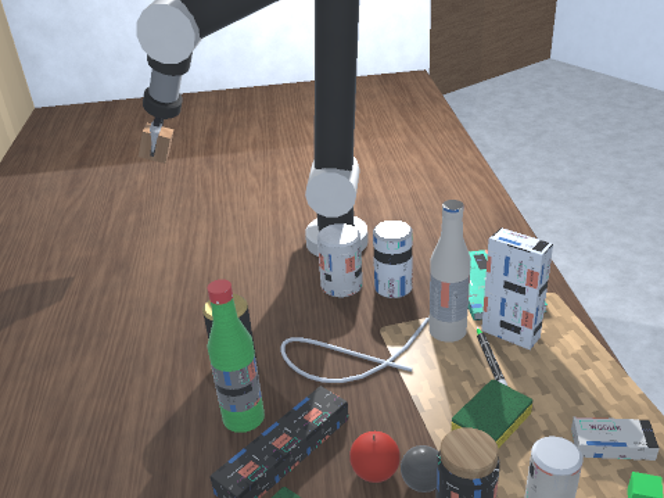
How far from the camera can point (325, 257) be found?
1199 millimetres

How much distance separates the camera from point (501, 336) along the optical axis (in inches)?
43.91

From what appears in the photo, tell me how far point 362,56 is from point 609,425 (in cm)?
149.3

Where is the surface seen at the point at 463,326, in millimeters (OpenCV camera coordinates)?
(208, 123, 1113)

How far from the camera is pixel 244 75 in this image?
214.2cm

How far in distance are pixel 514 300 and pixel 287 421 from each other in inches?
15.21

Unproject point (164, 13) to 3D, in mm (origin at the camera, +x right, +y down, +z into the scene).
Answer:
(-252, -353, 1080)

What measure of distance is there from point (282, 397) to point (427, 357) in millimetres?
234

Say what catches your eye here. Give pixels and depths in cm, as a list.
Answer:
- can (340, 260): 119.1 cm
- box (279, 450): 90.7 cm

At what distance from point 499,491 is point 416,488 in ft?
0.349

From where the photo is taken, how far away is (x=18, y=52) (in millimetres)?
2036

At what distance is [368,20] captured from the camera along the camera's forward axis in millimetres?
2095

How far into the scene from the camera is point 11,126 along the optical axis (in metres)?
1.920

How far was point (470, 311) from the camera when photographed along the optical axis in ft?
3.846

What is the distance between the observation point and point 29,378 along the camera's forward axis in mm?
1109
